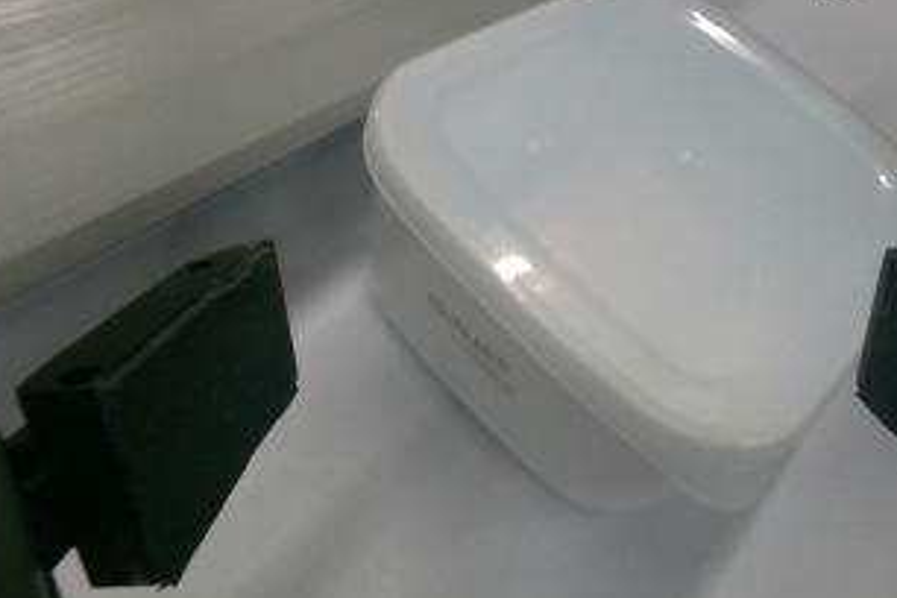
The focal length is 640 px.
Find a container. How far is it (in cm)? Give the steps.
Pixel: (649, 206)
Endpoints: (405, 66), (827, 397)
Size in the image = √((827 - 405)² + (397 - 66)²) = 536 px
Physical size ≈ 11.4 cm
Distance = focal length × physical size / size in the image = 640 × 11.4 / 536 = 13.6 cm
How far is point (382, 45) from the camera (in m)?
0.213
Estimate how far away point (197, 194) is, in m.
0.171
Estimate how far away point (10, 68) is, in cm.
16.9
